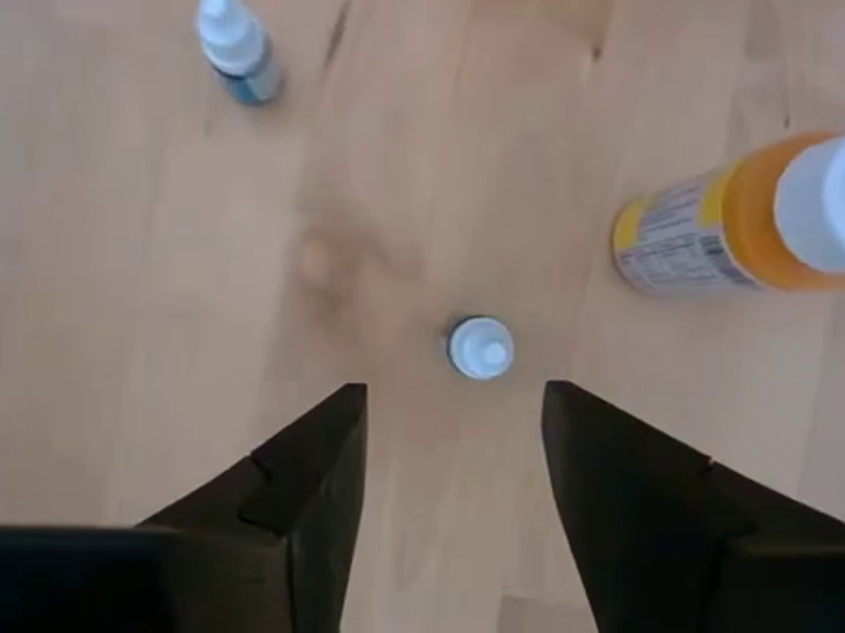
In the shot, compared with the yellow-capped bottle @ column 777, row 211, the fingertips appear lower.
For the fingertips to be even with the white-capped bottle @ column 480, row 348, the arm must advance 6.0 centimetres.
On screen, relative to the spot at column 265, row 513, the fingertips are higher.
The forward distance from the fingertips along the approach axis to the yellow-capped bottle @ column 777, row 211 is 2.8 centimetres.
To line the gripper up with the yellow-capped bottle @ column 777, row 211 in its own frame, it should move 7.3 centimetres to the right and 3.1 centimetres up.
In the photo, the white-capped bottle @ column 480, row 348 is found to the right of the gripper.
